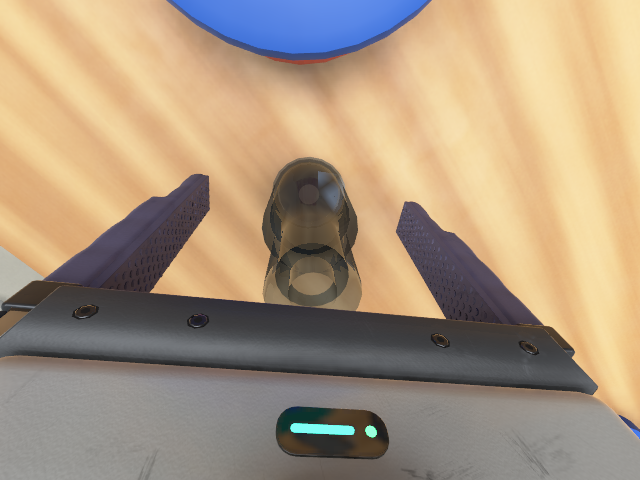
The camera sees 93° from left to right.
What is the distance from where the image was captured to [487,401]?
0.202 feet

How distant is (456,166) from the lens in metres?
0.281

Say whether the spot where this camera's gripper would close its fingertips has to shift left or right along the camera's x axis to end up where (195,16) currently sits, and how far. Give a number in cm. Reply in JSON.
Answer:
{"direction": "left", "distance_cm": 4.9}

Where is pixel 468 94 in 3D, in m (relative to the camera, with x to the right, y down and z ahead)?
(0.125, -0.122, 0.257)

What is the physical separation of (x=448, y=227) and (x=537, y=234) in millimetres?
95

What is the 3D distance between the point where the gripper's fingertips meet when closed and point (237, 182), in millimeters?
102

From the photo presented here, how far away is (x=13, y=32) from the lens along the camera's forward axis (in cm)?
22.6

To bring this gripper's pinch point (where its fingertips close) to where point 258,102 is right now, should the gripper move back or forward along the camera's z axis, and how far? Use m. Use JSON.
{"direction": "forward", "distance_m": 0.045}

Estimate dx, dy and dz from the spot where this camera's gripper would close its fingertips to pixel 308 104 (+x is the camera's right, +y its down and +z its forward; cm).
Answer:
(-0.1, -8.9, 4.8)

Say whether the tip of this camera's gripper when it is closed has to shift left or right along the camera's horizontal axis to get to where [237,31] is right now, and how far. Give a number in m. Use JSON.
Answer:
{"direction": "left", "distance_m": 0.030}

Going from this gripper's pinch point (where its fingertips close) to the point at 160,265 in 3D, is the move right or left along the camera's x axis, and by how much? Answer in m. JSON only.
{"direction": "left", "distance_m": 0.061}

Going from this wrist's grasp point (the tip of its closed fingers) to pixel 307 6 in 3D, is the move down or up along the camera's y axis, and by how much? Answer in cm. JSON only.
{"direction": "up", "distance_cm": 8.2}

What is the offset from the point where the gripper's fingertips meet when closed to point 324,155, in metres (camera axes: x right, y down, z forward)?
(0.012, -0.052, 0.065)

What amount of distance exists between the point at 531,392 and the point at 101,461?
8.0 cm

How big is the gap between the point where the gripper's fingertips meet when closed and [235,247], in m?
0.128

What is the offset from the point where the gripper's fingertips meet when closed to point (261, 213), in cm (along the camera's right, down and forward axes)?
(-4.8, -0.2, 8.5)

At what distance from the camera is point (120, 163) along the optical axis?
267 millimetres

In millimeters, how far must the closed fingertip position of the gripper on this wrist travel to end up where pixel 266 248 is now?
115

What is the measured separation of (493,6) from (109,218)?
36.9cm

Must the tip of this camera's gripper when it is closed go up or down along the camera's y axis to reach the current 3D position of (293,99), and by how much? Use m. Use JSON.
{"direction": "up", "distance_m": 0.092}
